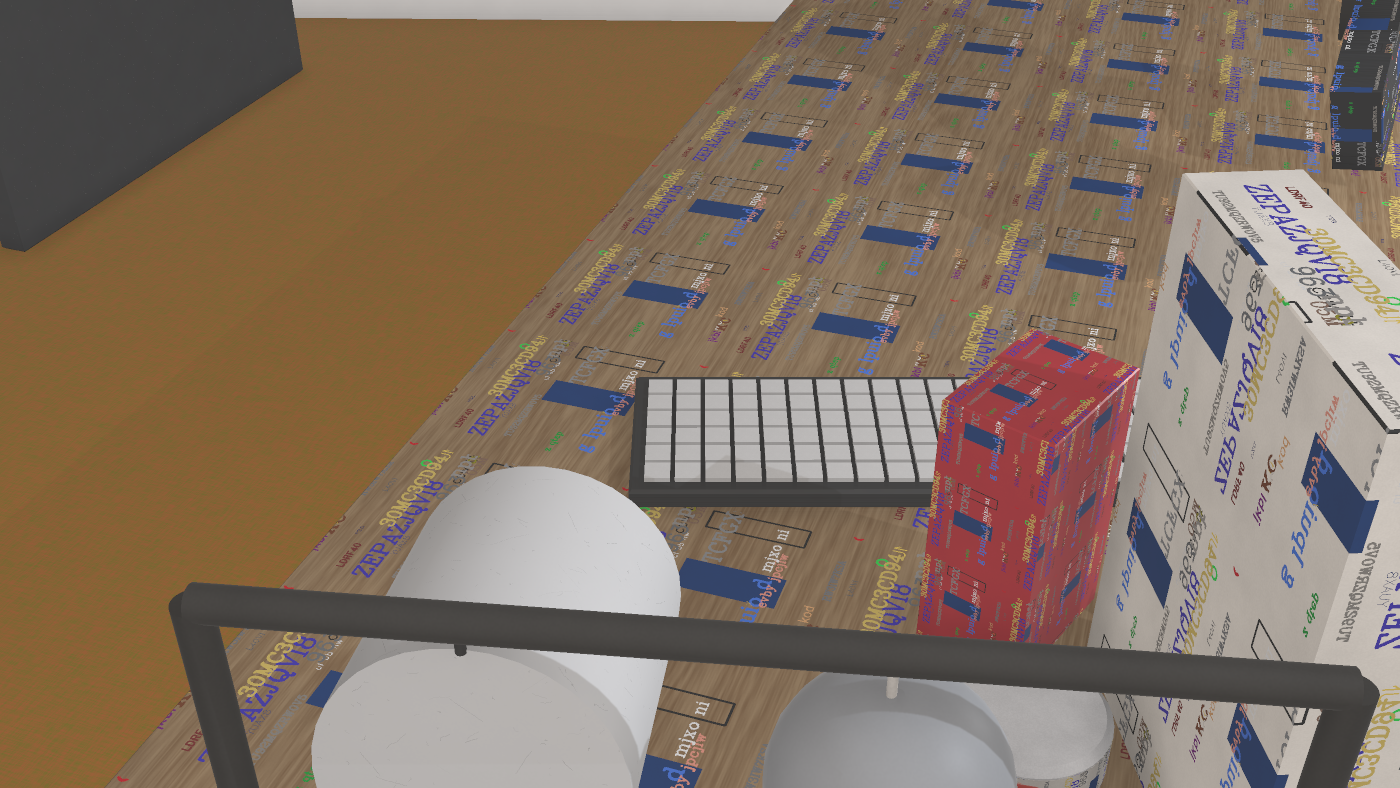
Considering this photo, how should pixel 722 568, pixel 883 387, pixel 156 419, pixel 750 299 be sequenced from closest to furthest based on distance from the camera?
pixel 722 568, pixel 883 387, pixel 750 299, pixel 156 419

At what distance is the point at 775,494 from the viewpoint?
35.40 inches

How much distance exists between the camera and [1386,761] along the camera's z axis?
1.872ft

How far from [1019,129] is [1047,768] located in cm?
82.9

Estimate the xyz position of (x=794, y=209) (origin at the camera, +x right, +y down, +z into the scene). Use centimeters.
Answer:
(8.1, -15.8, 124.6)

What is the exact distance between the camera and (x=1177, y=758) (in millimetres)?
674

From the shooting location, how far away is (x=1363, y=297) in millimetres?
550

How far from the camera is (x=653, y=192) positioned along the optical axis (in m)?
1.27

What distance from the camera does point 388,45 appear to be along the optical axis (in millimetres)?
3362

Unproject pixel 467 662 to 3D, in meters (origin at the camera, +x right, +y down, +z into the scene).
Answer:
(-0.060, 0.069, 0.375)

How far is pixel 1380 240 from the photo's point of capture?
1.20 meters

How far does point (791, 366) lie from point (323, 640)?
1.285 feet

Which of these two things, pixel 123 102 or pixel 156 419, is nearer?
pixel 156 419

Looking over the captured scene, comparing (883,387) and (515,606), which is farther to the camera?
(883,387)

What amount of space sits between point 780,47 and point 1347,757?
1295 mm

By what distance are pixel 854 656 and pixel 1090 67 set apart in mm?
1283

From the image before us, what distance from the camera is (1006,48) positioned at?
1561 millimetres
